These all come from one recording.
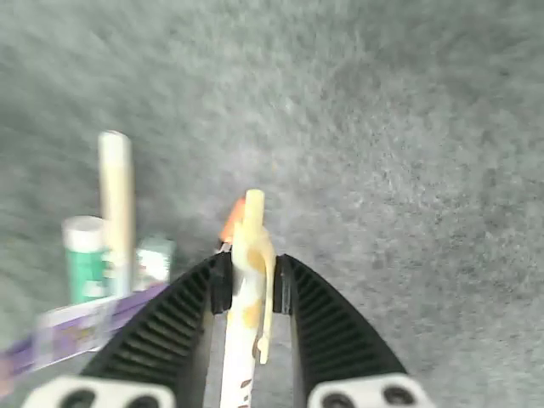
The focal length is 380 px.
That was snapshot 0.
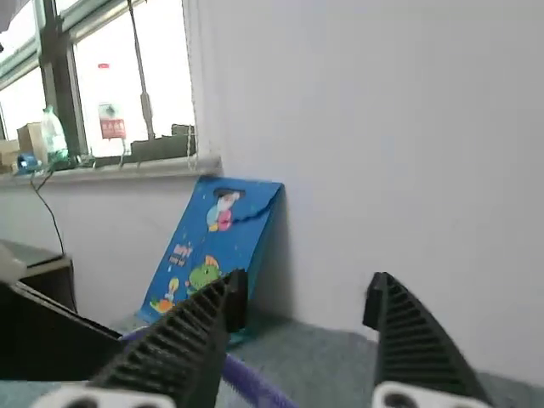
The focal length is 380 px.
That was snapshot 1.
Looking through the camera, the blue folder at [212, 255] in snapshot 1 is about five hundred eighty-two millimetres away.
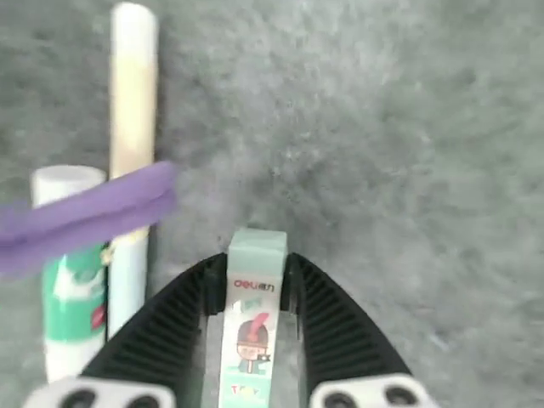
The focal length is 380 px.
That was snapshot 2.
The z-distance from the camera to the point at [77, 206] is one hundred twenty-five millimetres.
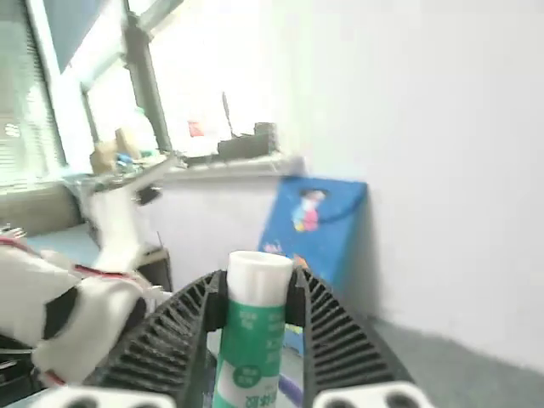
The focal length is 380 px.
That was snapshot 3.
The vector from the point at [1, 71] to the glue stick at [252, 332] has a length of two thousand four hundred thirty-seven millimetres.
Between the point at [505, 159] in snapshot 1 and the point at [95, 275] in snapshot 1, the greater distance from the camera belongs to the point at [95, 275] in snapshot 1.
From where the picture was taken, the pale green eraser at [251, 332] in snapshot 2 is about one hundred twenty-five millimetres away.
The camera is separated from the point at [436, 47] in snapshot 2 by one hundred fourteen millimetres.
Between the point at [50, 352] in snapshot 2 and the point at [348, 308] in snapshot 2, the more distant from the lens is the point at [50, 352] in snapshot 2.
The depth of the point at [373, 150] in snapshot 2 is one hundred twenty-five millimetres.
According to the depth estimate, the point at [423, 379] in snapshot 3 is four hundred sixty-two millimetres from the camera.
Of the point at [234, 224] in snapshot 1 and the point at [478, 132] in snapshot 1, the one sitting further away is the point at [234, 224] in snapshot 1.
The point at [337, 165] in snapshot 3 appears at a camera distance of six hundred twenty-two millimetres.
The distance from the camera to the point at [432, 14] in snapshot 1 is four hundred eleven millimetres.
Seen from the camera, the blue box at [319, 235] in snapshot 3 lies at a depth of six hundred six millimetres.
